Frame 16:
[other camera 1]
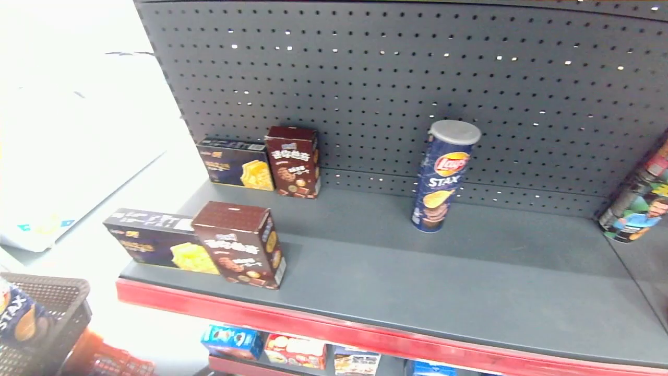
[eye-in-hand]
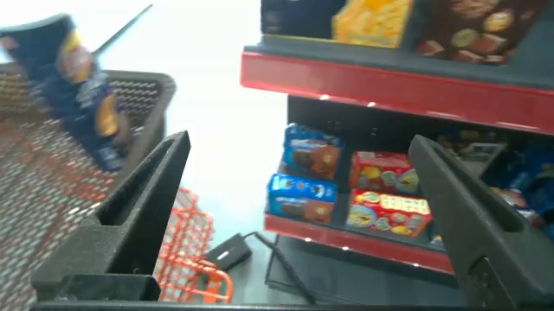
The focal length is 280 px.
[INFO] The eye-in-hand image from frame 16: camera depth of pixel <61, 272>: 65 millimeters
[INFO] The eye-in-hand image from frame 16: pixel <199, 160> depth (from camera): 1293 millimeters
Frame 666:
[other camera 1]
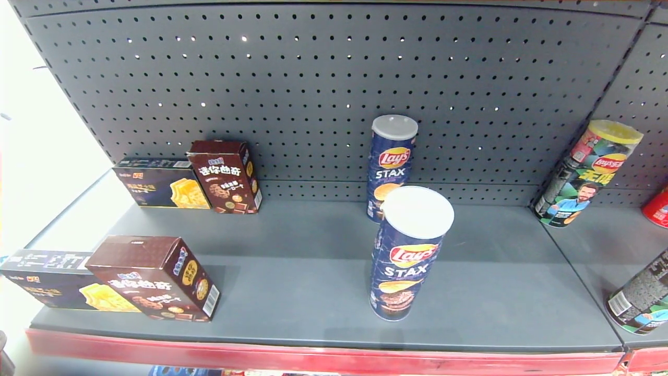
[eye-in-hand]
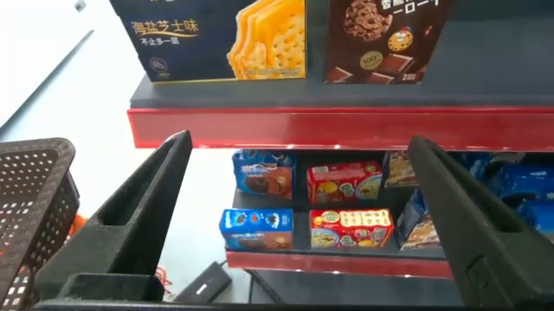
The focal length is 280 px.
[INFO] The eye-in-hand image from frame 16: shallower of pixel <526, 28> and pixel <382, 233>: Pixel <526, 28>
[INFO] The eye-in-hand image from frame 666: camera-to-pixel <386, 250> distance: 557 millimeters
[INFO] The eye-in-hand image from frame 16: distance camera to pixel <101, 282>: 64 millimeters
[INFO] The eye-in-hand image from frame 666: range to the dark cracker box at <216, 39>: 241 millimeters
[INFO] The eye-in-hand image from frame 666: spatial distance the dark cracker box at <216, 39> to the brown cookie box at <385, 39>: 136 millimeters
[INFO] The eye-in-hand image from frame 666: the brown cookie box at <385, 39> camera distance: 220 millimeters
